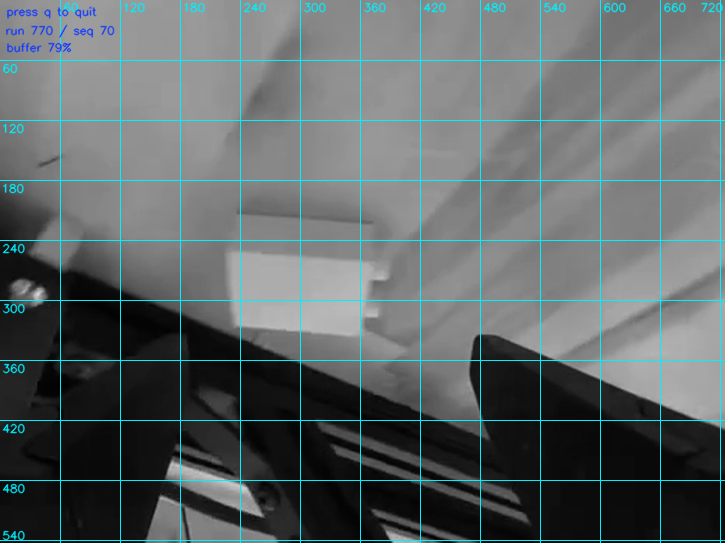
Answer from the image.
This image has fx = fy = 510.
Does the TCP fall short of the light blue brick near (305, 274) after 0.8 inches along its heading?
Yes
